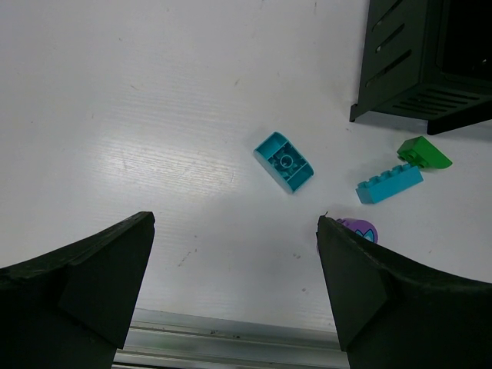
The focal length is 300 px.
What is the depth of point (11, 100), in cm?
33.1
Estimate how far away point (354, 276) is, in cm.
9.9
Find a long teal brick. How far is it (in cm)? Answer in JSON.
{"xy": [390, 184], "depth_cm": 33.0}
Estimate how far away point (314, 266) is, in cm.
35.2
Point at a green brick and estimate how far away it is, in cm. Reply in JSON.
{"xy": [423, 152], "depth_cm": 33.3}
